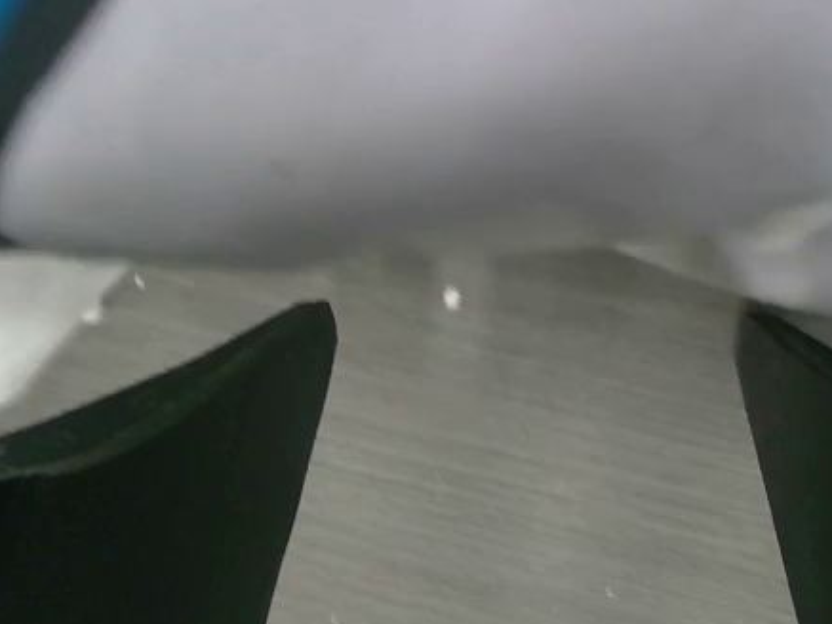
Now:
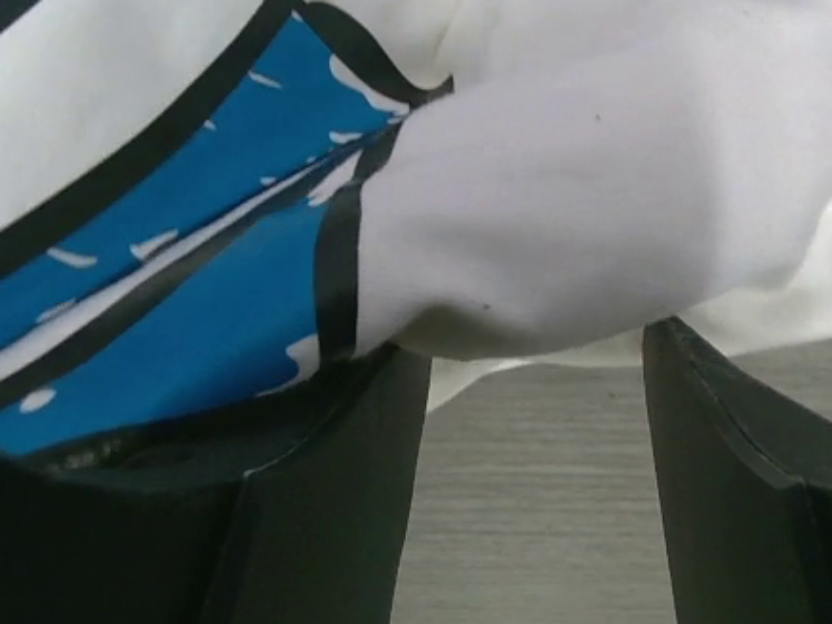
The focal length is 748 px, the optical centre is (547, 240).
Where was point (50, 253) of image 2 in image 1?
out of view
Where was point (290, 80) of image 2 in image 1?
out of view
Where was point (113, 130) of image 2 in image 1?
out of view
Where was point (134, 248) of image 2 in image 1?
out of view
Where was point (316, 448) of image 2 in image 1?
on the gripper
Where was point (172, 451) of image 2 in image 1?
on the gripper
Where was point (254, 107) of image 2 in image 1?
out of view
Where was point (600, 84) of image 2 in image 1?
out of view
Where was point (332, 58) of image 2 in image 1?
out of view
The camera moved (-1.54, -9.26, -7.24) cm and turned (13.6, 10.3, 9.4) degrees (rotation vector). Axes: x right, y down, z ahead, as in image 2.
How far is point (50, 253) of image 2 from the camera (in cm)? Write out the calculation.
Same point in image 1: out of view, so can't triangulate
Estimated depth ~ 10.8 cm
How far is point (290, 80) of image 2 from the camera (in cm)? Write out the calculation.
Same point in image 1: out of view, so can't triangulate
Estimated depth ~ 12.8 cm
